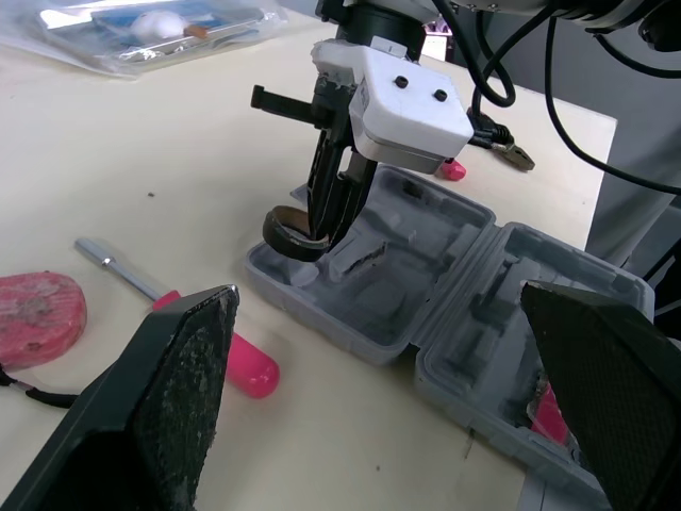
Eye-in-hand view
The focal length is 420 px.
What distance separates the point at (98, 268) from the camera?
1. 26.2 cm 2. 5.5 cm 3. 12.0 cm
1
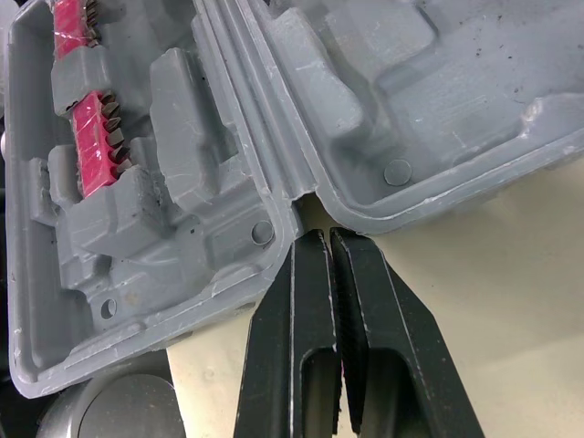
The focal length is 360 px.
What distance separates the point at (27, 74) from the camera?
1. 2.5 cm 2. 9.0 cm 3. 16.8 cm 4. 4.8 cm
3
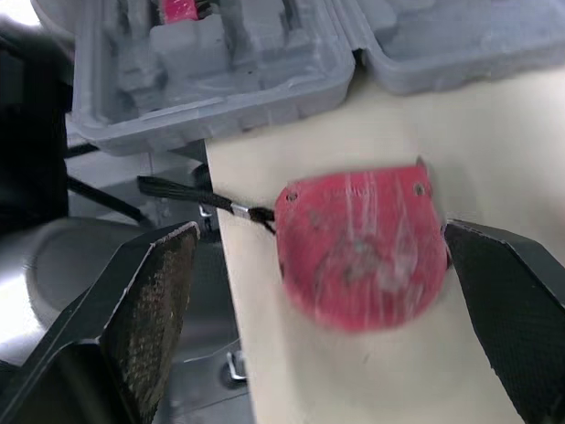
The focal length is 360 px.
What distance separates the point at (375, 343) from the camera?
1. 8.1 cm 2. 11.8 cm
2
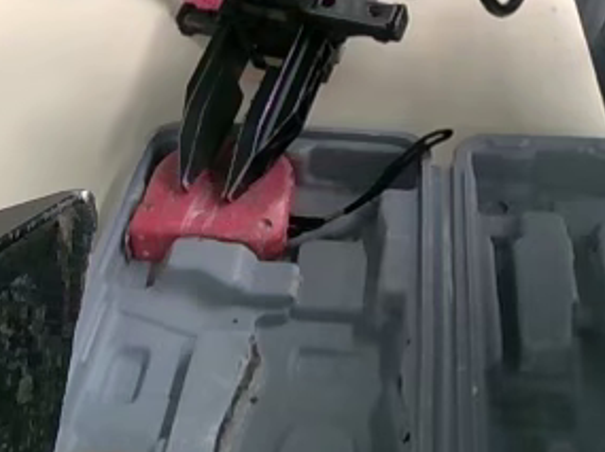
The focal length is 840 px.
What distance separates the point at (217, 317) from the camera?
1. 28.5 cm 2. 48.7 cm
1
